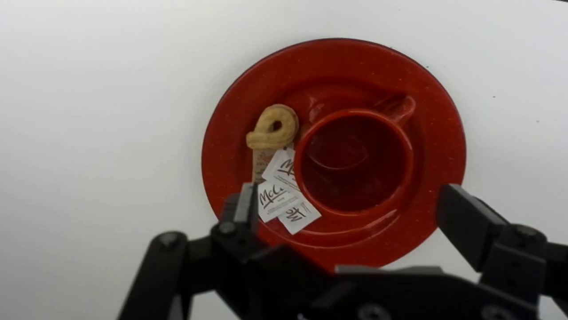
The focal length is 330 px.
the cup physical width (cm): 9
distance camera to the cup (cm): 33
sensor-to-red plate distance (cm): 30
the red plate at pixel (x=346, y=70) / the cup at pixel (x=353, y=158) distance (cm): 9
